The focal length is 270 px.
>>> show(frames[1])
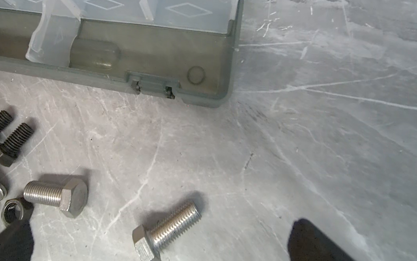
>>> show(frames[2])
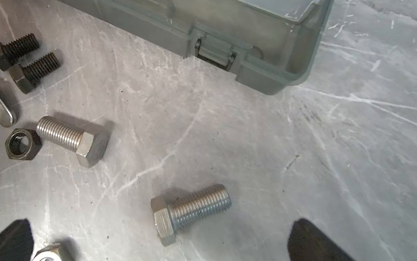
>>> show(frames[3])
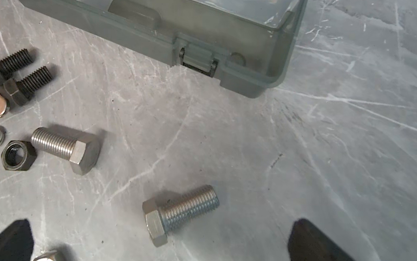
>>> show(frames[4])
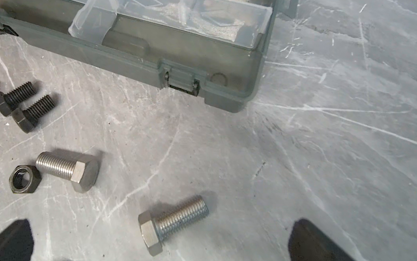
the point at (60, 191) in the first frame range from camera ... 20 centimetres
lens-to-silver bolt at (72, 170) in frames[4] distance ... 20 centimetres
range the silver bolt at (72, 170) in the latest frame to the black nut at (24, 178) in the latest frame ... 5 centimetres
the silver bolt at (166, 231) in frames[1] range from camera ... 20 centimetres
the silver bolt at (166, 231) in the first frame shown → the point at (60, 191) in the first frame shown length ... 9 centimetres
